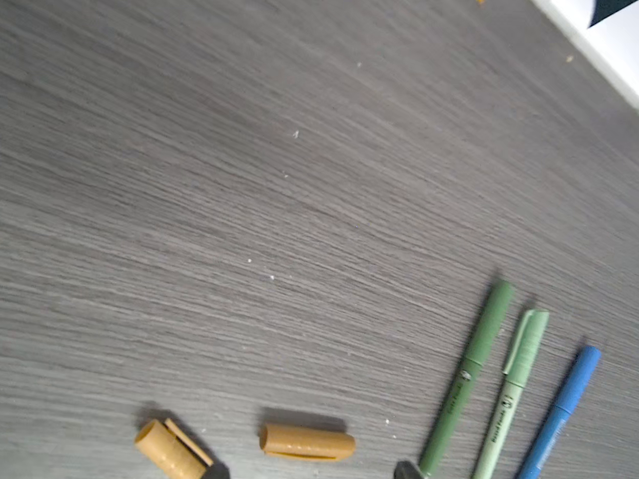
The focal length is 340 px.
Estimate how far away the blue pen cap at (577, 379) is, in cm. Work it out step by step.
True size ≈ 5.9 cm
Endpoints: (562, 409), (594, 346)
Size in pixels = √((594 - 562)² + (409 - 346)²) = 71 px
Depth = focal length × true size / size in pixels = 340 × 5.9 / 71 = 28.3 cm
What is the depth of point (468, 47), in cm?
22.8
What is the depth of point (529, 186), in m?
0.262
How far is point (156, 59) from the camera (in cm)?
15.8
